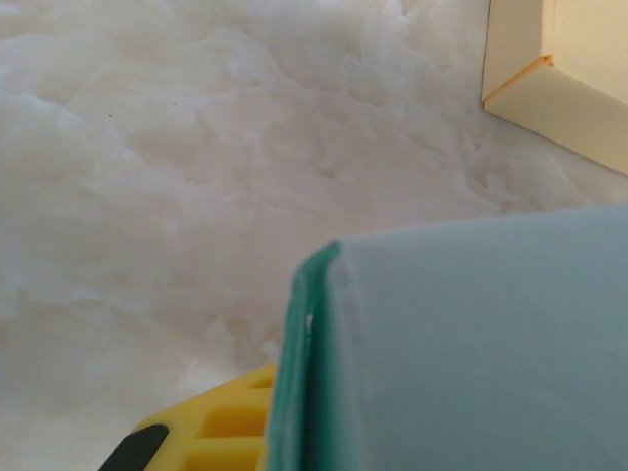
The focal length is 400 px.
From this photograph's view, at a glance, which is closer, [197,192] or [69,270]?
[69,270]

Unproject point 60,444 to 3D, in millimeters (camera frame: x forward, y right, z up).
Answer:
(124, -82, -67)

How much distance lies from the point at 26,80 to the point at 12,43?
15 millimetres

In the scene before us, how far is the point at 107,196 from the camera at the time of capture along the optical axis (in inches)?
5.67

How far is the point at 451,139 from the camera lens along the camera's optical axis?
207 millimetres

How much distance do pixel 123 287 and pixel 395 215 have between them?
118 mm

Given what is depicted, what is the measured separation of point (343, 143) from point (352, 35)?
59 mm

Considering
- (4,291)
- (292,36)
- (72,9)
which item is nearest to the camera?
(4,291)

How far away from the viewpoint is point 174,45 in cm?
16.5

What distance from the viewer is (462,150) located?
209mm

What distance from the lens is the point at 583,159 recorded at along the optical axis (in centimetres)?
24.0

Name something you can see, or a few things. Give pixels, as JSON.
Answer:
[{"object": "raised doubled teal wall", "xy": [310, 366]}]

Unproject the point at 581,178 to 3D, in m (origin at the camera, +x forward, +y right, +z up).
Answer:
(0.236, 0.158, 0.034)

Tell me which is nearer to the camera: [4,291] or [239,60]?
[4,291]

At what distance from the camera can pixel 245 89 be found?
0.172 metres

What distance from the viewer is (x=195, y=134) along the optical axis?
0.160 meters

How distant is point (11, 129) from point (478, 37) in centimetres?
23.5

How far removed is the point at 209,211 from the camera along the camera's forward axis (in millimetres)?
156
